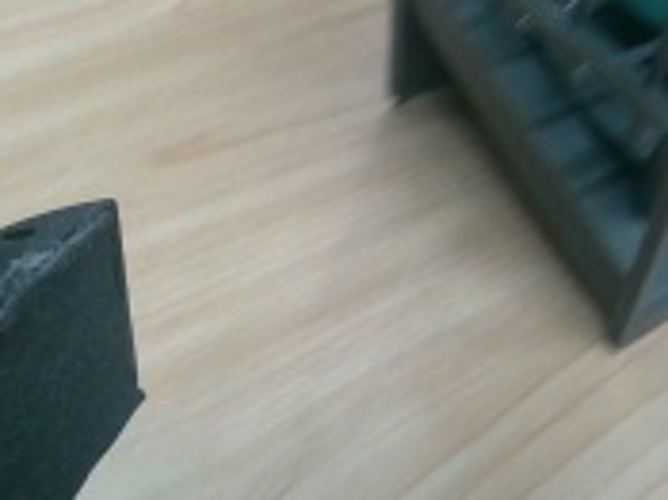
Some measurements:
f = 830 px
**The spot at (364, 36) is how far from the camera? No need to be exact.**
25 cm

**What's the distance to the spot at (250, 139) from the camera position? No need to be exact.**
22 cm

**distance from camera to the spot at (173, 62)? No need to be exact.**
24 cm

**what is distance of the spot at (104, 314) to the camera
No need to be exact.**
9 cm

